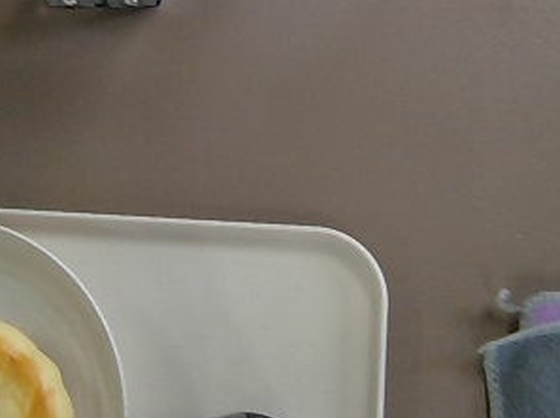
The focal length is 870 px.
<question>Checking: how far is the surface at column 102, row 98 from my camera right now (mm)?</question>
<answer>448mm</answer>
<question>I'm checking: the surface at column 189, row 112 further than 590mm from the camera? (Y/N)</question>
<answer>N</answer>
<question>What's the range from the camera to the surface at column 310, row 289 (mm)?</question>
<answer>423mm</answer>
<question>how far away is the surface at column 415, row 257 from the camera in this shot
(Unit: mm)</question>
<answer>426mm</answer>
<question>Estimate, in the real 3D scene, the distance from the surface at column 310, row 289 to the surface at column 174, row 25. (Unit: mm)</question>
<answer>156mm</answer>
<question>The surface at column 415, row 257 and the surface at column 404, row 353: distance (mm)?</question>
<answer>46mm</answer>
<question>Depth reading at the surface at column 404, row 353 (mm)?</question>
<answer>417mm</answer>
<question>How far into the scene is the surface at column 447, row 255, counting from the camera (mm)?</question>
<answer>425mm</answer>
